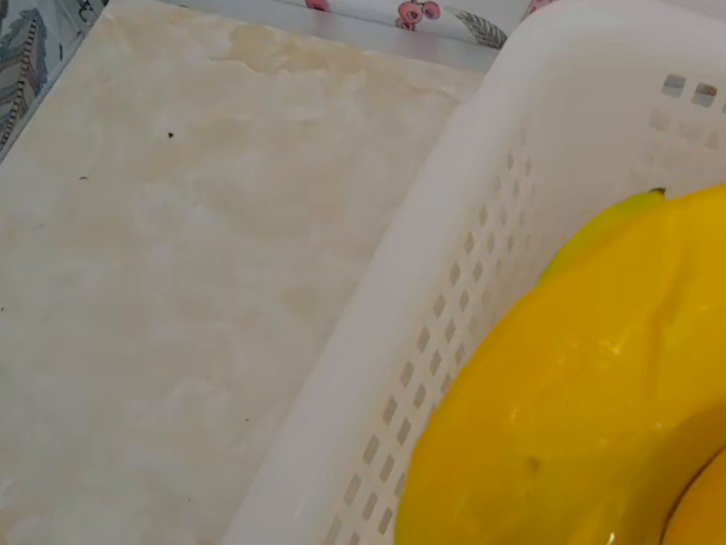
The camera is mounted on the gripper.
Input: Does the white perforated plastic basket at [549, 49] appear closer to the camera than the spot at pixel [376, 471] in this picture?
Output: no
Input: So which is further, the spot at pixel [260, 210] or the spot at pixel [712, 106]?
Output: spot at pixel [260, 210]
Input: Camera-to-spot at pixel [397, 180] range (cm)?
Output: 31.6
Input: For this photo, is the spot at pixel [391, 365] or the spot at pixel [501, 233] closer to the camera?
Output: spot at pixel [391, 365]
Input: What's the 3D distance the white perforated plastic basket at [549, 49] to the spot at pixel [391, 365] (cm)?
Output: 10.9
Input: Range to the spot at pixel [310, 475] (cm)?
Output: 15.5
